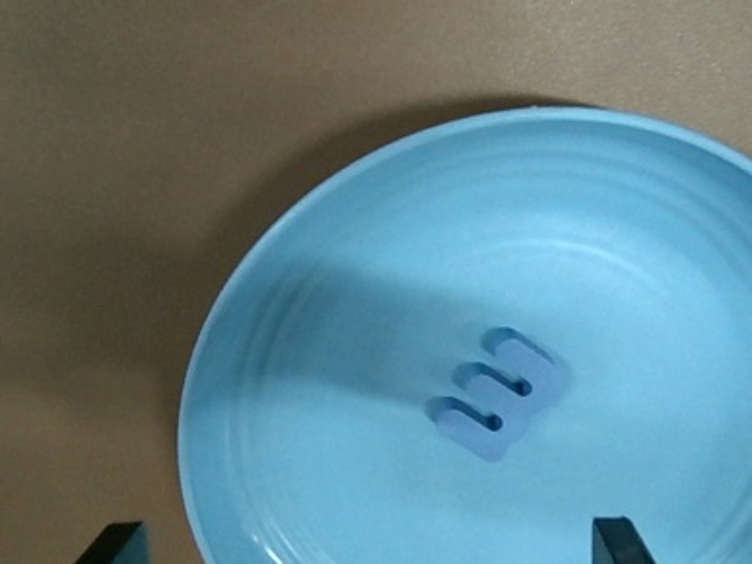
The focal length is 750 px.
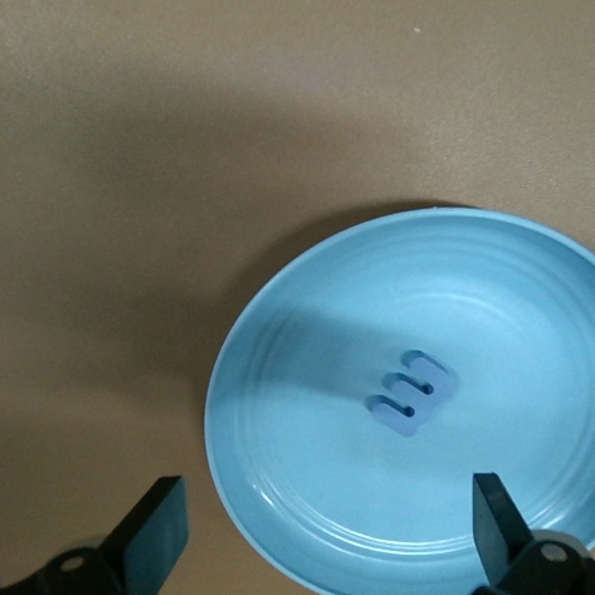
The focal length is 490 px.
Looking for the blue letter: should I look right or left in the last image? Right.
